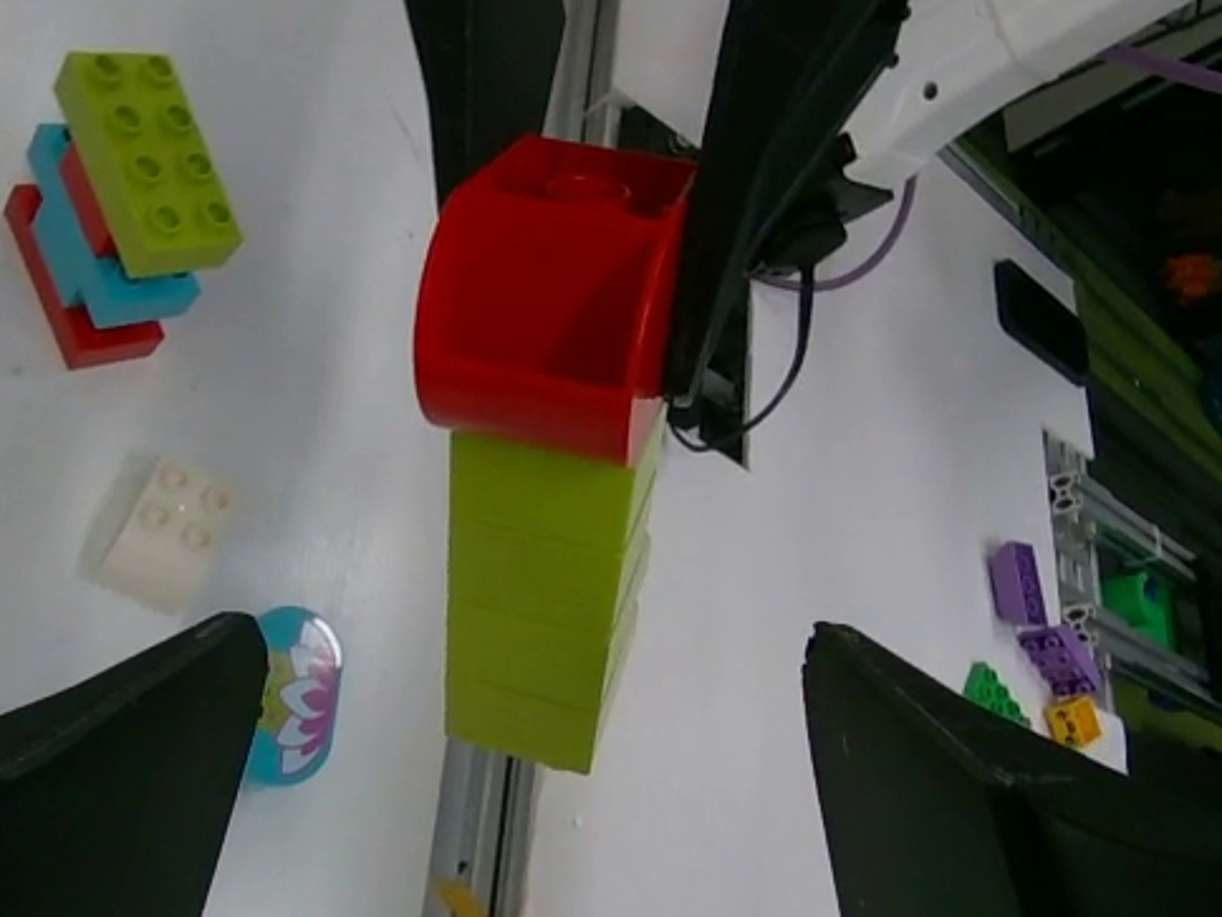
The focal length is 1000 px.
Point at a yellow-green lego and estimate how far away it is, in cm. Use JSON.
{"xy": [124, 107], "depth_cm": 28.9}
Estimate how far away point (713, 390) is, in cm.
57.5
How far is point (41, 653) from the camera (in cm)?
32.8
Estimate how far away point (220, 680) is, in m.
0.134
